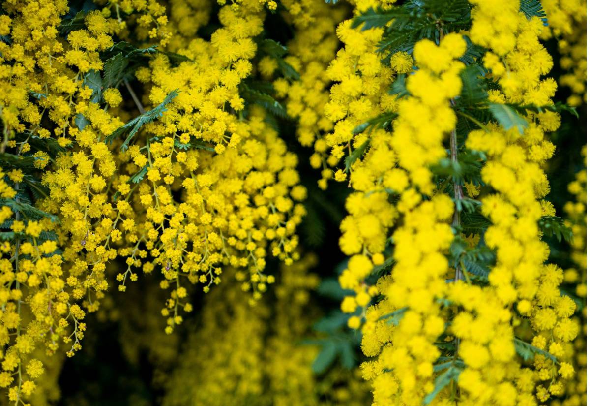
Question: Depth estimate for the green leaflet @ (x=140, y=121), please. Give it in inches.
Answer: Its depth is about 14.0 in.

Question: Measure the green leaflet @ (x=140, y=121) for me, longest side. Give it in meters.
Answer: It's 0.038 m long.

